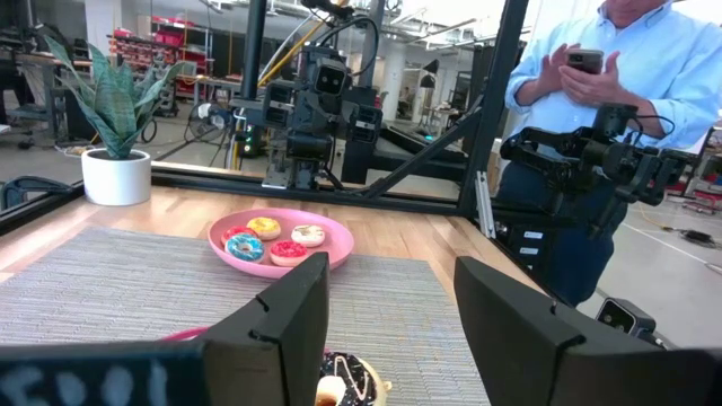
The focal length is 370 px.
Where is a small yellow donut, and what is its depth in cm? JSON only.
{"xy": [266, 227], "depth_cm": 54.7}
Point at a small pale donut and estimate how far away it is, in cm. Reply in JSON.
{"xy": [309, 236], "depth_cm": 53.9}
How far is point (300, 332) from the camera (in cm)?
7.7
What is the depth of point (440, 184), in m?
0.86
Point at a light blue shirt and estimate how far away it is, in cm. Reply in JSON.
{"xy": [668, 45], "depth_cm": 78.0}
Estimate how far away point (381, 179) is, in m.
0.80
